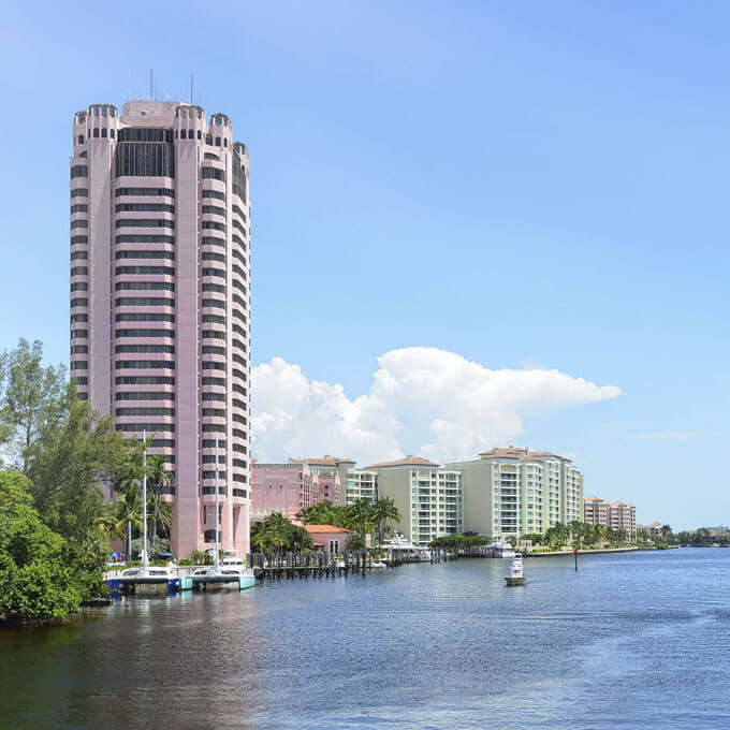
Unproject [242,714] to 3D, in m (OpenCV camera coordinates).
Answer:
(-6.21, 17.66, 51.91)

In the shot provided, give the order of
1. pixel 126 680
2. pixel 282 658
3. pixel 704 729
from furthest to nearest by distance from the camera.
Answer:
1. pixel 282 658
2. pixel 126 680
3. pixel 704 729

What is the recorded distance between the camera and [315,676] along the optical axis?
2559 inches

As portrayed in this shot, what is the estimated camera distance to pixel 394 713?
52.9m

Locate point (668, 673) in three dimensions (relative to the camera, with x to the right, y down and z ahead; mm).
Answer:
(19528, 19874, 66125)

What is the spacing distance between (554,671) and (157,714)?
90.1ft

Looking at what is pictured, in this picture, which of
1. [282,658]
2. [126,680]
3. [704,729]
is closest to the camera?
[704,729]

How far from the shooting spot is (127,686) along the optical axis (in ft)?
193

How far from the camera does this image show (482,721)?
5088cm

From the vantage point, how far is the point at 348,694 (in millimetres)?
58625

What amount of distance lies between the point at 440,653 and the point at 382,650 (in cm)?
463

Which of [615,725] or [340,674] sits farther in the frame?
[340,674]

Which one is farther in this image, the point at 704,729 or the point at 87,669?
the point at 87,669

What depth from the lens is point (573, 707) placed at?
2128 inches

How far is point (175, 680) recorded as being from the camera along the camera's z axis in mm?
61656

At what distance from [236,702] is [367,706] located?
7048 mm

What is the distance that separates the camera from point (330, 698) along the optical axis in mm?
57156

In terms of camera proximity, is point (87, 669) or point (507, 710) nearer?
point (507, 710)

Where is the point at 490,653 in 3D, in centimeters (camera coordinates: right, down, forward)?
(935, 2154, 7675)

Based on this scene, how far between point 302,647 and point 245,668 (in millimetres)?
12283

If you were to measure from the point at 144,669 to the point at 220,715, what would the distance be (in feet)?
51.4

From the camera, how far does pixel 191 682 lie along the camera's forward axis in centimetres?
6122

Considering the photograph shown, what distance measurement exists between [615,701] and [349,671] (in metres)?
18.6
